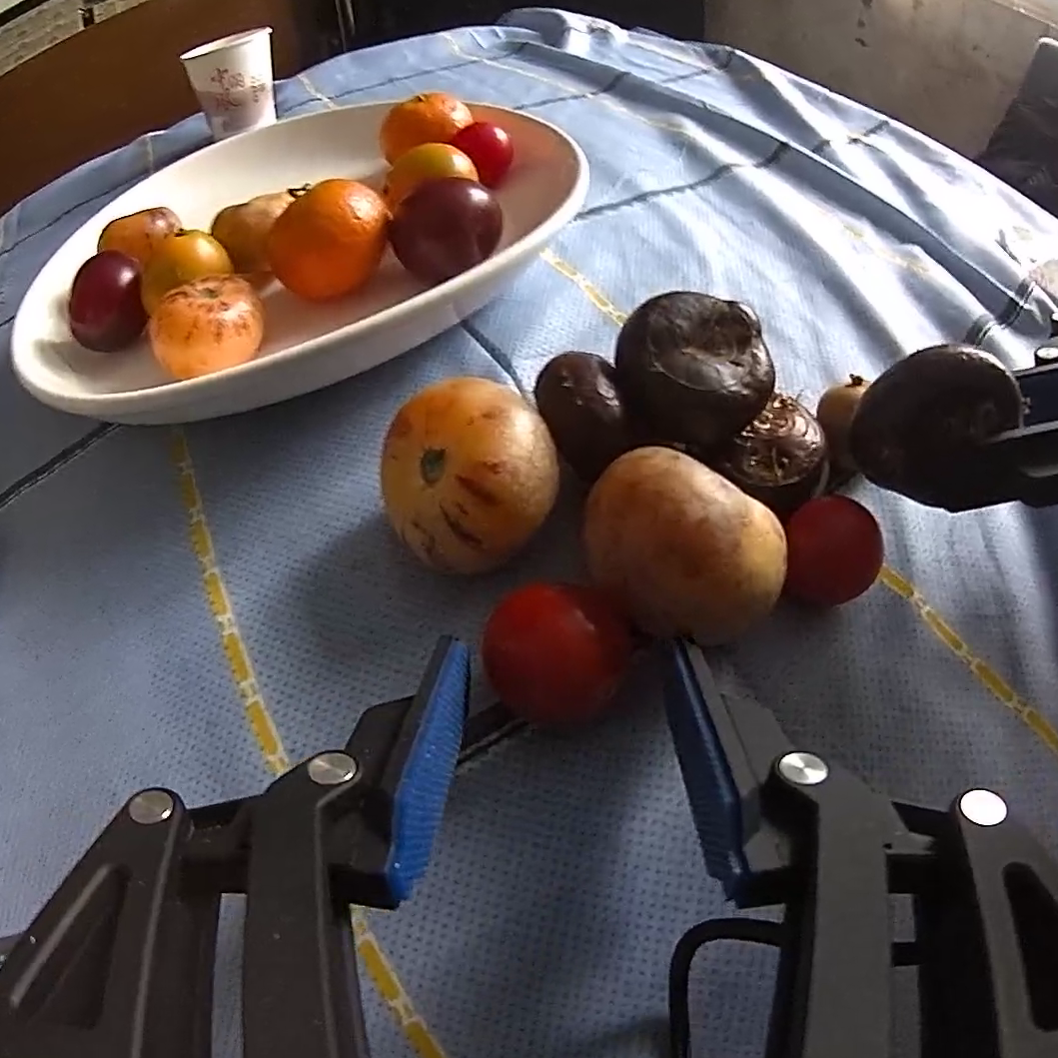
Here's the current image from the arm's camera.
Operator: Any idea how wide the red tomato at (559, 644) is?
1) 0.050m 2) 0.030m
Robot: 2
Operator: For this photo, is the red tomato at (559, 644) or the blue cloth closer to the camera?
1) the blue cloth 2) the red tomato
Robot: 2
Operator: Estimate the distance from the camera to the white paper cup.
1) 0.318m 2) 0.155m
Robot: 1
